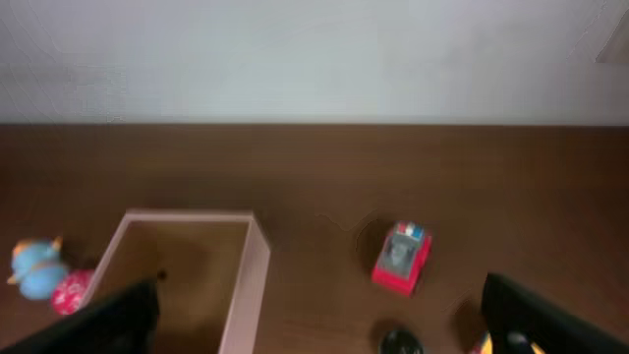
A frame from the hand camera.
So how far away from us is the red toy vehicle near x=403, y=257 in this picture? 384 millimeters
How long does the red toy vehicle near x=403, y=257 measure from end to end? 91 millimeters
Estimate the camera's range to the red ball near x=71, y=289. 441 millimeters
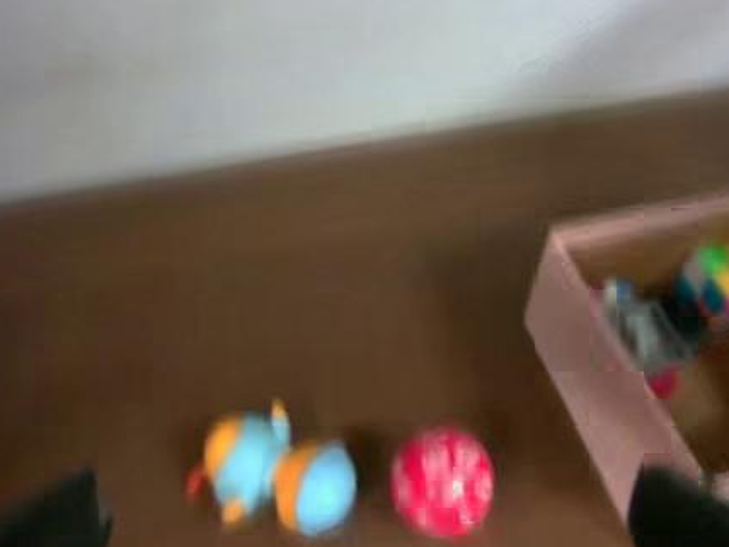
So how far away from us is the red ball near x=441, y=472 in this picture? 330 millimeters
